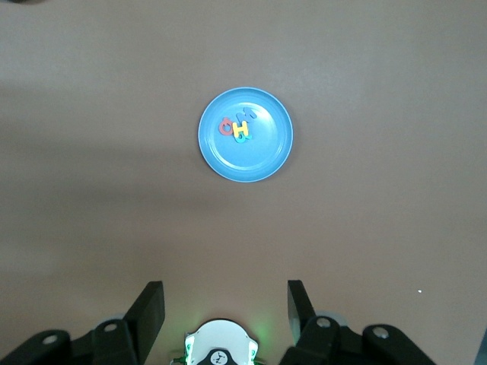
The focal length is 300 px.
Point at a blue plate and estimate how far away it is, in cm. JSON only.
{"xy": [246, 125], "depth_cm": 62.4}
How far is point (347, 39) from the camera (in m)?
0.59
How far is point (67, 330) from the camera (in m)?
0.77
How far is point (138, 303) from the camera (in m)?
0.13
